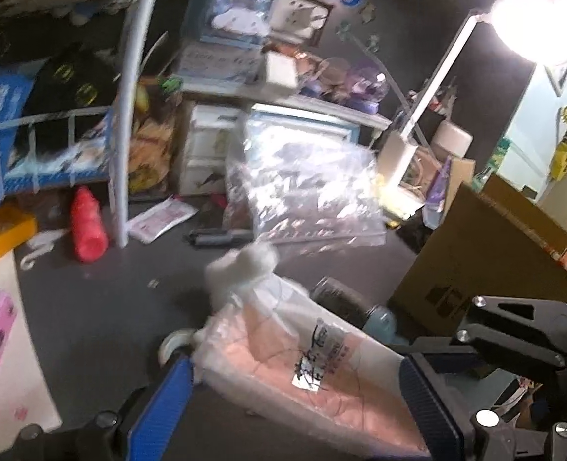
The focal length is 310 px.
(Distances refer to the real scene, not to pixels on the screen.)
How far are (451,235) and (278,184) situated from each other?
19.7cm

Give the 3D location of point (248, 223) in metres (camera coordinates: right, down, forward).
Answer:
(-0.039, -0.008, 0.340)

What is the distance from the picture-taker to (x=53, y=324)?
18.9 cm

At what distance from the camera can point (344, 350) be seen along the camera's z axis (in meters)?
0.126

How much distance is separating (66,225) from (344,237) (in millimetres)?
350

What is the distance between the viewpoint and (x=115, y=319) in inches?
8.52

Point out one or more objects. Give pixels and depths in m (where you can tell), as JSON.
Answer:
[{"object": "white plush toy", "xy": [241, 268], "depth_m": 0.221}, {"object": "red bottle", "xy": [87, 226], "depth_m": 0.251}, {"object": "dark desk", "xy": [110, 306], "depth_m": 0.225}, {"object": "clear plastic bag", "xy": [308, 192]}, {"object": "white wire rack", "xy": [125, 102]}, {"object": "dark can", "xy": [343, 298], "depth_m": 0.270}]

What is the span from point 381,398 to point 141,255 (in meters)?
0.258

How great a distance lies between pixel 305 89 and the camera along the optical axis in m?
0.389

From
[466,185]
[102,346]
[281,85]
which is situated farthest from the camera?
[281,85]

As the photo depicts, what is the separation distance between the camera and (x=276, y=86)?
340mm

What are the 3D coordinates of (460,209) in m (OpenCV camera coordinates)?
(0.157, -0.023, 0.239)

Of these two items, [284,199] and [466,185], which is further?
[284,199]

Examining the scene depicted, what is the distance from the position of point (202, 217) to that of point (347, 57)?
1.491 feet

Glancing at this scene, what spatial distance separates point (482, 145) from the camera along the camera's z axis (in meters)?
0.623

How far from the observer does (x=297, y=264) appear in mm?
341

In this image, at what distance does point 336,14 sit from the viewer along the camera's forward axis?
0.479m
